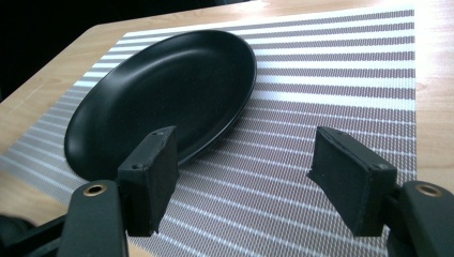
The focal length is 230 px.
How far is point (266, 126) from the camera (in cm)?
19.8
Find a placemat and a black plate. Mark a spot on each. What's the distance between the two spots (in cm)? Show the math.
Placemat: pixel (250, 210), depth ≈ 15.9 cm
Black plate: pixel (182, 86), depth ≈ 26.3 cm
Gap in the image plane ≈ 12.3 cm
Depth gap = 26.3 - 15.9 = 10.4 cm
Straight-line distance = √(gap in the image plane² + depth gap²) = √(12.3² + 10.4²) = 16.1 cm
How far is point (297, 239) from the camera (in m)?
0.138
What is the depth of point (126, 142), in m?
0.234
